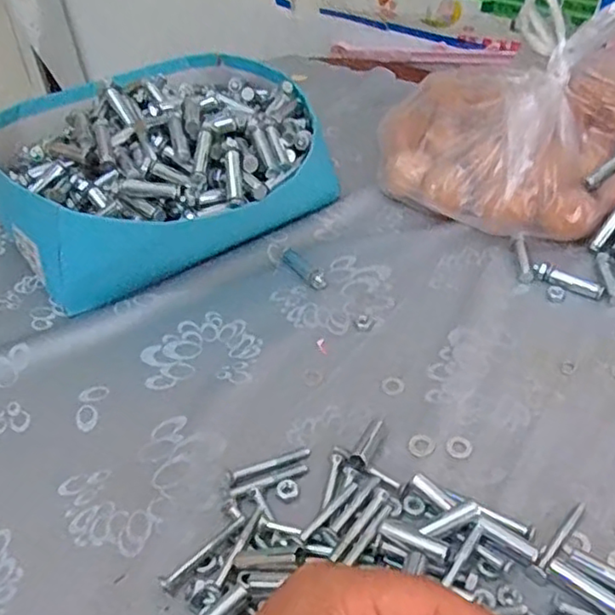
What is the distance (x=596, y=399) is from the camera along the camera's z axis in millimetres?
439

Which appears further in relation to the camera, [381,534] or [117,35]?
[117,35]

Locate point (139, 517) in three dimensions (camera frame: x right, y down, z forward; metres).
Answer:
(-0.101, 0.126, 0.389)

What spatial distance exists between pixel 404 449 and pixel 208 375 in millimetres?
150

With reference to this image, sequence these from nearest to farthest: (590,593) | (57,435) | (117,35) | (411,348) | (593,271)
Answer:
(590,593) < (57,435) < (411,348) < (593,271) < (117,35)

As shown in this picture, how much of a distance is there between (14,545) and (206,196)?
0.27m

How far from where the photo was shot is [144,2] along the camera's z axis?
1.12 m

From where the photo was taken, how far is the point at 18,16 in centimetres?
120.5

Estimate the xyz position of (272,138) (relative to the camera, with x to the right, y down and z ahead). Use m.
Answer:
(-0.028, -0.136, 0.525)

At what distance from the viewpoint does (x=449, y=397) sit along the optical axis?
444mm

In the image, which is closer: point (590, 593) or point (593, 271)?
point (590, 593)

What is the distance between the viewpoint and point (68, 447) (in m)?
0.43

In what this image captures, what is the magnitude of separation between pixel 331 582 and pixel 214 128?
0.37 metres

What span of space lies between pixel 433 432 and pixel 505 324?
12.1 cm

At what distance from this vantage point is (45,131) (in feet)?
2.05

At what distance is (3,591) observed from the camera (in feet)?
1.18

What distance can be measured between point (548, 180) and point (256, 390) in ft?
0.94

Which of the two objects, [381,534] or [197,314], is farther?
[197,314]

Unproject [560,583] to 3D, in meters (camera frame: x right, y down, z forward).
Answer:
(0.134, 0.146, 0.343)

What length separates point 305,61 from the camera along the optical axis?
90.1 cm

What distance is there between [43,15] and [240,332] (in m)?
1.00

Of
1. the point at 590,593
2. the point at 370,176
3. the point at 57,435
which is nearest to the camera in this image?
the point at 590,593

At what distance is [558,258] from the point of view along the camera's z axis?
21.38 inches
